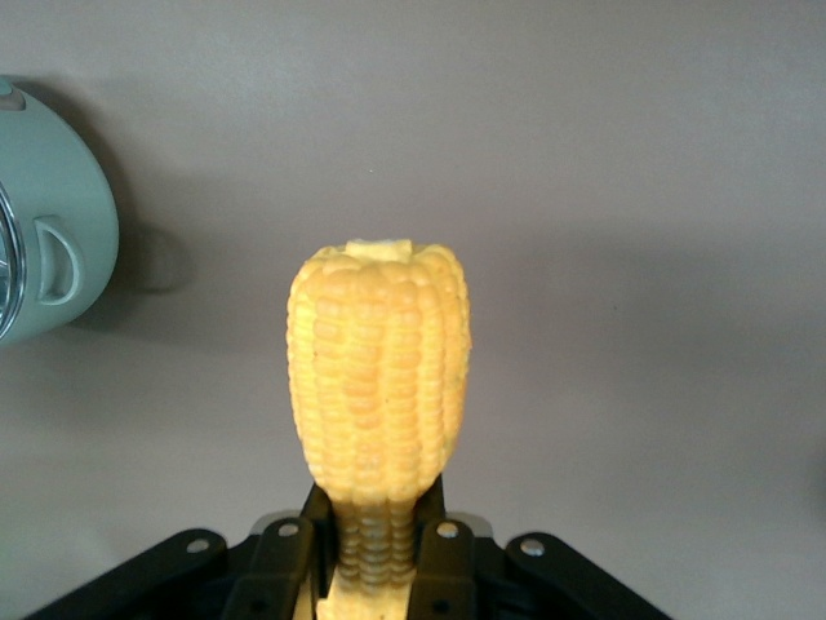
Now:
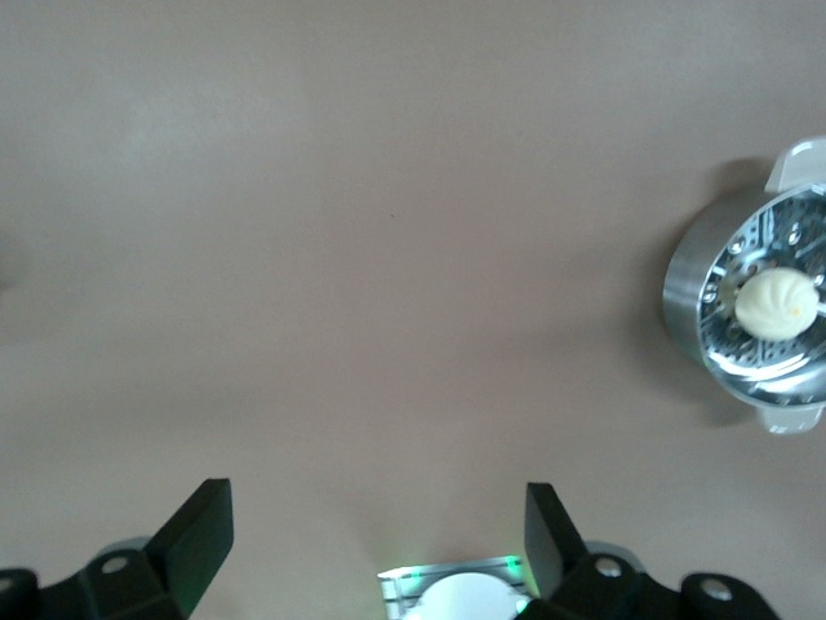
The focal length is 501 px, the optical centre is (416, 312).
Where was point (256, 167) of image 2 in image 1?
[491, 224]
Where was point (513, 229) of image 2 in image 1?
[747, 342]
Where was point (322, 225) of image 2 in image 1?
[543, 297]
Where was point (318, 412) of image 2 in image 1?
[477, 480]
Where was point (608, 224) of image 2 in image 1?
out of view
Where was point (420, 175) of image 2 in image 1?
[667, 267]
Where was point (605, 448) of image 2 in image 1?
[767, 577]
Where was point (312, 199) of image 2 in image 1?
[543, 269]
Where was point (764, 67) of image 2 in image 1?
out of view
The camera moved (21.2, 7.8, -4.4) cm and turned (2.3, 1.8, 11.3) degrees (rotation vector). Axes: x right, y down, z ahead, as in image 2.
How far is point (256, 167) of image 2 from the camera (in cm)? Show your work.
Match in image 1: (491, 224)
Lens distortion: small
Without the rotation = (491, 224) rotated by (-2.3, -1.8, -11.3) degrees = (458, 233)
Disparity in x = 458 - 256 = 202 px
Pixels from centre = 458 - 416 = 42 px
Depth = (focal length × move right - pixels from centre × move ahead) / disparity = (501 × 21.2 - 42 × (-4.4)) / 202 = (10621.2 - (-184.8)) / 202 = 10806 / 202 = 53.5 cm
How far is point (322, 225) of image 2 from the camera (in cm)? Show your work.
Match in image 1: (543, 297)
Lens distortion: small
Without the rotation = (543, 297) rotated by (-2.3, -1.8, -11.3) degrees = (523, 294)
Disparity in x = 523 - 322 = 201 px
Pixels from centre = 523 - 416 = 107 px
Depth = (focal length × move right - pixels from centre × move ahead) / disparity = (501 × 21.2 - 107 × (-4.4)) / 201 = (10621.2 - (-470.8)) / 201 = 11092 / 201 = 55.2 cm
